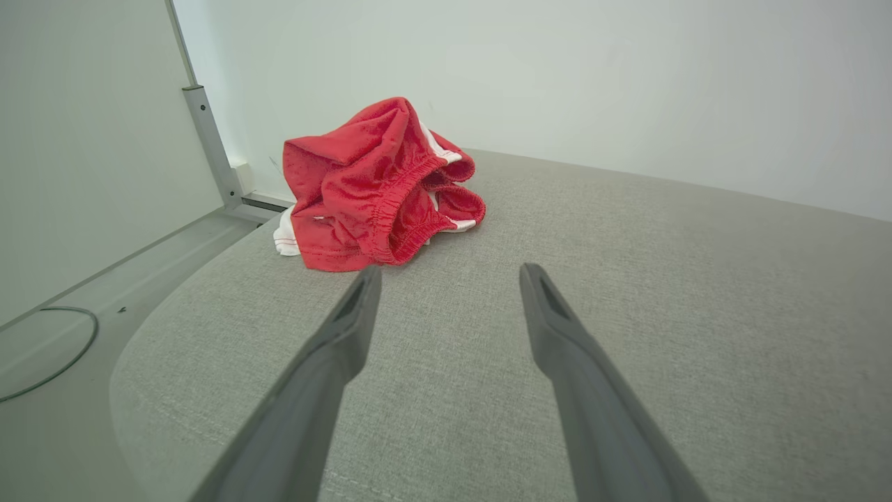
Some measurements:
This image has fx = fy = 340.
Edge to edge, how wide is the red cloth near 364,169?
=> The true width of the red cloth near 364,169 is 16.0cm.
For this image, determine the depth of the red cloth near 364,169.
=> The camera sees the red cloth near 364,169 at a depth of 24.5cm.
